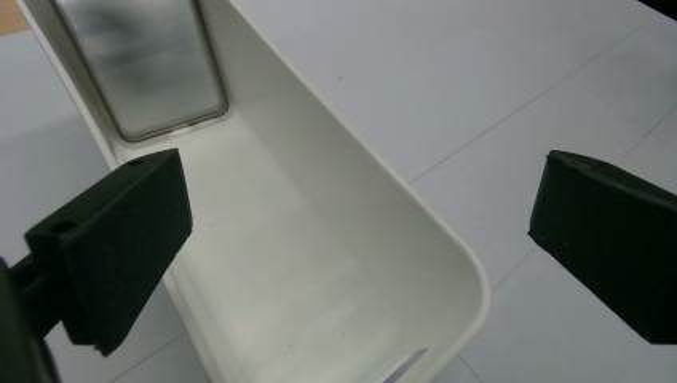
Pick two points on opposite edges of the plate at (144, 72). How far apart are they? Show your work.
True size ~ 7.6 cm
Opposite edges: (89, 72), (205, 36)
Size in pixels = sqrt((205 - 89)**2 + (72 - 36)**2) = 121 px
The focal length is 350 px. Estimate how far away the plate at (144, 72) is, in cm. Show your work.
Distance from the camera = focal length * true size / size in pixels = 350 * 7.6 / 121 = 22.0 cm
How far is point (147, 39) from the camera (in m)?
0.224
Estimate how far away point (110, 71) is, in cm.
22.2
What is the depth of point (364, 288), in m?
0.212
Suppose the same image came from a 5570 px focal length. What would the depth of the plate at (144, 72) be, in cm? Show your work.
Distance from the camera = focal length * true size / size in pixels = 5570 * 7.6 / 121 = 349.9 cm
